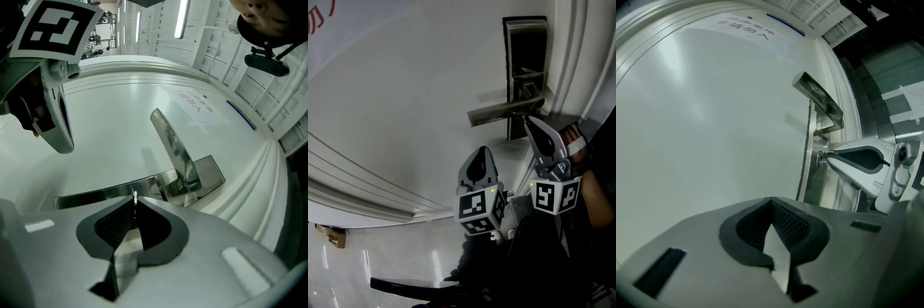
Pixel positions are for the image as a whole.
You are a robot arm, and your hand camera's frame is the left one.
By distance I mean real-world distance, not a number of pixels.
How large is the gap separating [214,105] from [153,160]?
0.486 metres

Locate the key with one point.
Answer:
(134, 198)

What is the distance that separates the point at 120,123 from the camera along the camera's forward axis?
0.677 ft

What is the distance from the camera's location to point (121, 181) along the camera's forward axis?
0.138 metres

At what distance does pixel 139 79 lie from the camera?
16.73 inches

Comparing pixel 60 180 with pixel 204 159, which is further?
pixel 204 159

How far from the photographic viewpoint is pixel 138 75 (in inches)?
18.05

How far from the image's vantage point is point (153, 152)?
0.594 ft

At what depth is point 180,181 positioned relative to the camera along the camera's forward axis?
10.4 cm

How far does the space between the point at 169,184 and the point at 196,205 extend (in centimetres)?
6.1

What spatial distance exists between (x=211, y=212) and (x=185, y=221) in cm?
12.4

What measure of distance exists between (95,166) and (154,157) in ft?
0.365

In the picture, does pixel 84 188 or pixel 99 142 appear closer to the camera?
pixel 84 188

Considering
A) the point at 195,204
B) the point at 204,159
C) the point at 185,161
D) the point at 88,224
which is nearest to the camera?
the point at 88,224

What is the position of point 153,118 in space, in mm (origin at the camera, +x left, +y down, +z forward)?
(1, -56, 140)

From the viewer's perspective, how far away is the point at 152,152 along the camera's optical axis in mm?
182

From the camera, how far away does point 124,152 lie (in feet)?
0.548

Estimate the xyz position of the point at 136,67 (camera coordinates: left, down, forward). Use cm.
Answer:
(10.2, -64.6, 50.6)
